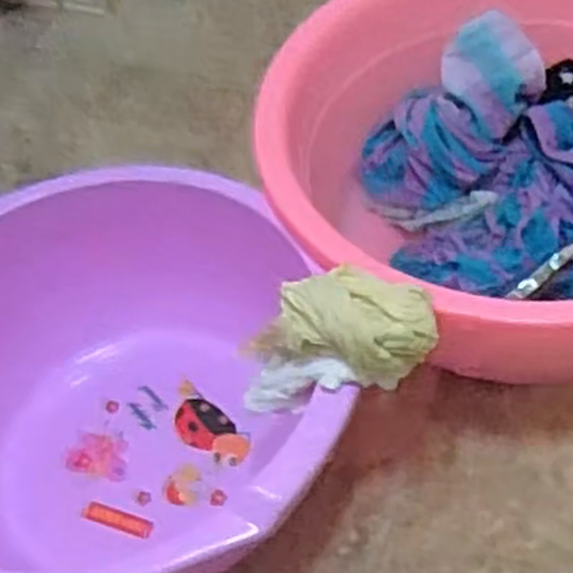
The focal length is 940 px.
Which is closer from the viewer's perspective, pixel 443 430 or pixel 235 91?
pixel 443 430

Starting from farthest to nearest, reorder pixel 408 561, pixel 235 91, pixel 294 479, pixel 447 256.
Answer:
1. pixel 235 91
2. pixel 447 256
3. pixel 408 561
4. pixel 294 479

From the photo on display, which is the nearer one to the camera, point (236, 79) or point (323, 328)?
point (323, 328)

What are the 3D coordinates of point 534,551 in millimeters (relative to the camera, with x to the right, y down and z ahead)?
(203, 218, 754)

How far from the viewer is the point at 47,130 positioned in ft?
3.611

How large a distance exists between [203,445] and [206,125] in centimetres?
39.4

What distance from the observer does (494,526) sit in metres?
0.777

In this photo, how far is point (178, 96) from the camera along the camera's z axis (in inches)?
43.53

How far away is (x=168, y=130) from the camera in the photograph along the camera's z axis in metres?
1.087

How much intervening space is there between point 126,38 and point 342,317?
25.22 inches

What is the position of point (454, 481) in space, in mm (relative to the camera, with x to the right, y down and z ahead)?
(146, 170, 805)

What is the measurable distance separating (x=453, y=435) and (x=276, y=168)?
0.923 ft

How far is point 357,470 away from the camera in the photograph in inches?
32.14

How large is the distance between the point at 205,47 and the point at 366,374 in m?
0.594

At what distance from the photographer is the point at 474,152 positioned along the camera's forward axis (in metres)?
0.916

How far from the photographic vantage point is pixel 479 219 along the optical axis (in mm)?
914

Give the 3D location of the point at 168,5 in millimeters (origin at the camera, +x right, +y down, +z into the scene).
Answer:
(-142, -340, 1179)

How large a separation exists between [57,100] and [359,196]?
398mm

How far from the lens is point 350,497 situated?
0.804m

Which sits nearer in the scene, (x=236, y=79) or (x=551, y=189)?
(x=551, y=189)

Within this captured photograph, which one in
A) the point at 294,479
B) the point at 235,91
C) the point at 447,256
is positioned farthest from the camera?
the point at 235,91

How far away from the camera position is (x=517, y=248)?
867 mm

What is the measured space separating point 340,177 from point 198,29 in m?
0.341
